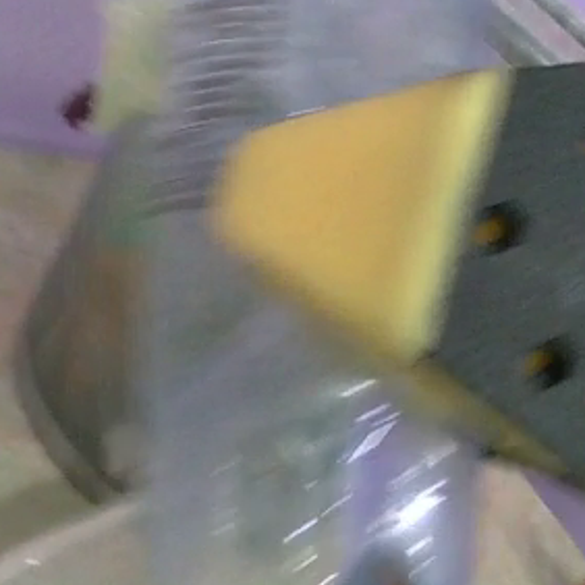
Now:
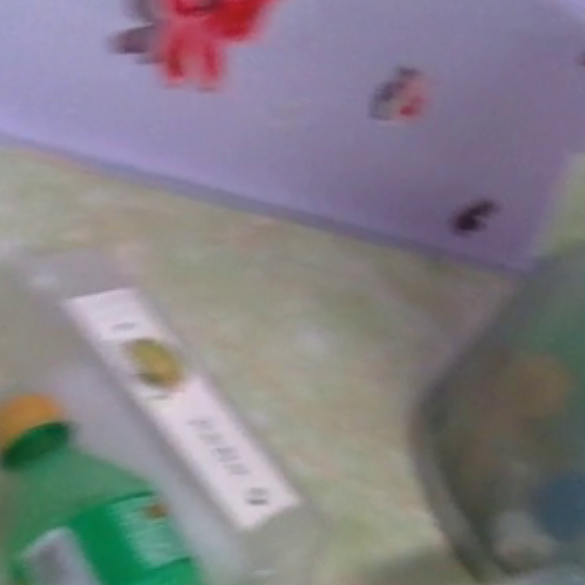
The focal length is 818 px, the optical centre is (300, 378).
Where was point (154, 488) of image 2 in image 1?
out of view
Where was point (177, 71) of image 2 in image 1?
out of view
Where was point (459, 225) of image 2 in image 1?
[69, 114]
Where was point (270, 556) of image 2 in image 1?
out of view
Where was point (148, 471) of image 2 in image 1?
out of view
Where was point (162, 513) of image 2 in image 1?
out of view
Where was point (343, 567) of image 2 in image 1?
out of view
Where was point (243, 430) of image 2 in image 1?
out of view
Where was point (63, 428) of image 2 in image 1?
out of view
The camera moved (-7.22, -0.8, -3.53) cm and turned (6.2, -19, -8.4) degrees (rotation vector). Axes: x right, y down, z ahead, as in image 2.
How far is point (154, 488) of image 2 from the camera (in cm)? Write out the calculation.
Same point in image 1: out of view, so can't triangulate
Estimated depth: about 30.7 cm
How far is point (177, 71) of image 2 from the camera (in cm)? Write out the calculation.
Same point in image 1: out of view, so can't triangulate
Estimated depth: about 50.6 cm
